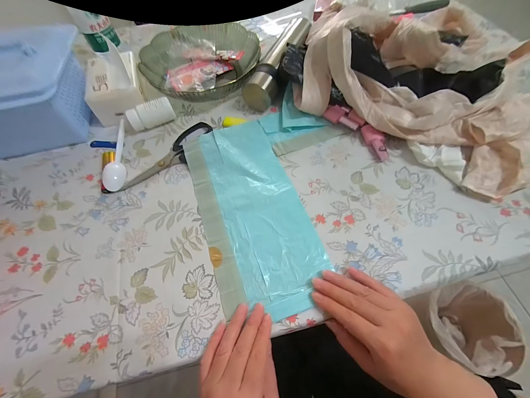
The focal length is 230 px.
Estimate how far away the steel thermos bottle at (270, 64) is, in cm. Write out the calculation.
Opposite edges: (302, 17), (250, 108)
True span across the view ≈ 21.6 cm
Apparent span = √((302 − 250)² + (108 − 17)²) = 105 px
Depth = focal length × true span ÷ apparent span = 230 × 21.6 ÷ 105 = 47.3 cm
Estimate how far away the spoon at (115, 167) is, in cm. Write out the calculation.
Opposite edges: (121, 119), (121, 188)
True span across the view ≈ 12.2 cm
Apparent span = 188 − 119 = 69 px
Depth = focal length × true span ÷ apparent span = 230 × 12.2 ÷ 69 = 40.7 cm
